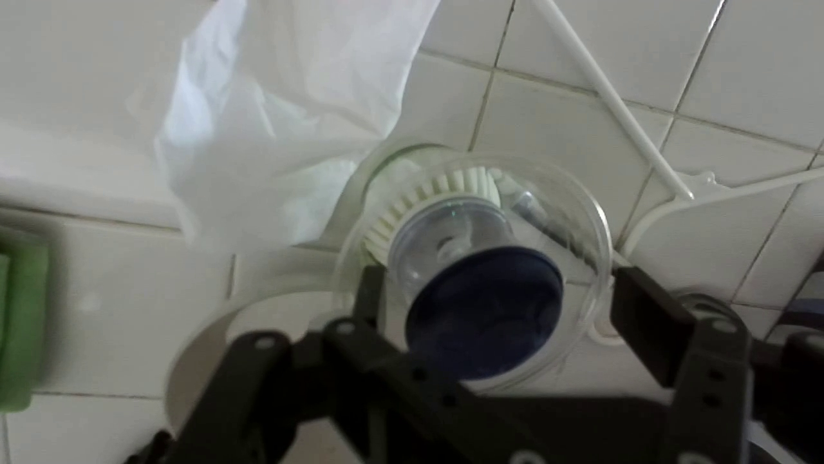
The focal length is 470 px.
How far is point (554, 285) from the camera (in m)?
0.160
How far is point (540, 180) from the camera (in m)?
0.266
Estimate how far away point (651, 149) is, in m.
0.268
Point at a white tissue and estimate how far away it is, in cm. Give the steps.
Location: (284, 107)
Edge pixels: (177, 74), (377, 144)
Size in pixels = √((377 − 177)² + (144 − 74)²) = 212 px
Physical size ≈ 8.6 cm
Distance = focal length × physical size / size in pixels = 470 × 8.6 / 212 = 19.1 cm
